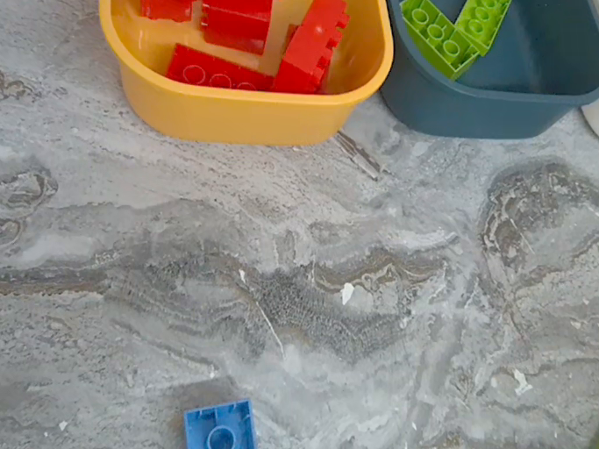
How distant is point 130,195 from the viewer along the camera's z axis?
34.3 centimetres

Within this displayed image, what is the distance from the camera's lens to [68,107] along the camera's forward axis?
14.02 inches

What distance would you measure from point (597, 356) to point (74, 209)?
32.8 centimetres

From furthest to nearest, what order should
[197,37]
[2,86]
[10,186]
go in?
[197,37] > [2,86] > [10,186]

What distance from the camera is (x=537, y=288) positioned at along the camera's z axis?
37.9 cm

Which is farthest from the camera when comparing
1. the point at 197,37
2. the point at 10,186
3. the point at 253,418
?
the point at 197,37

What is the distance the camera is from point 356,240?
14.31 inches

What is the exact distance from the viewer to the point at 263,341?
0.33 meters

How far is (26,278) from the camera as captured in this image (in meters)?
0.31

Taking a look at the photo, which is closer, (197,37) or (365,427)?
(365,427)

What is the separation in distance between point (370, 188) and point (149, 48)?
16.3cm

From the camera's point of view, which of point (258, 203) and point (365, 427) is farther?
point (258, 203)

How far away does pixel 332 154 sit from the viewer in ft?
1.26

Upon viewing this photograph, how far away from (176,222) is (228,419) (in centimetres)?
10.8

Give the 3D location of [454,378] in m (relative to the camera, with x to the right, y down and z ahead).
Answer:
(0.092, 0.084, 0.342)

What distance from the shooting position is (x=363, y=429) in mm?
320

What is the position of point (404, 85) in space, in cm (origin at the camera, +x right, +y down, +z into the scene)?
(6.8, -8.2, 36.7)

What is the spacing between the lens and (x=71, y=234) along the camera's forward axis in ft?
1.07

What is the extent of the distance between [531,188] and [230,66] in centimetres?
22.4

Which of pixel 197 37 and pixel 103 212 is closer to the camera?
pixel 103 212

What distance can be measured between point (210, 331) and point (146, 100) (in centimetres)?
12.1

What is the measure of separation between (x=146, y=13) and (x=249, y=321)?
19.6cm

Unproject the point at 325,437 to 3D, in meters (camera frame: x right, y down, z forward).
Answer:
(0.015, 0.104, 0.314)
